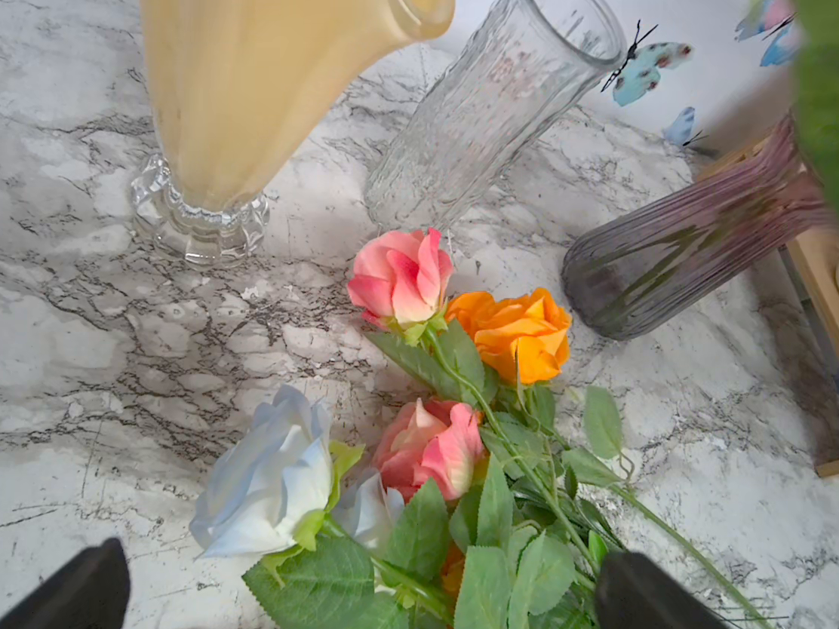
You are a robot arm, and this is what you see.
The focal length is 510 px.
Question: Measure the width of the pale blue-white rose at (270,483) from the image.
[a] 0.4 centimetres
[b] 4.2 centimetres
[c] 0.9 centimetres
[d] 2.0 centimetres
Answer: [b]

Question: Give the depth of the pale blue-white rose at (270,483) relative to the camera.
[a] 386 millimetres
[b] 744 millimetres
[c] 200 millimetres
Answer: [c]

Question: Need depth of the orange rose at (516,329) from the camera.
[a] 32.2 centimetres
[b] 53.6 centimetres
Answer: [a]

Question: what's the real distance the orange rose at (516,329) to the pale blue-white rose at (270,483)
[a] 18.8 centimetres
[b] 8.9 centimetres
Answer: [a]

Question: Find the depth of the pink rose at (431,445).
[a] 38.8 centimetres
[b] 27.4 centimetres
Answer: [b]

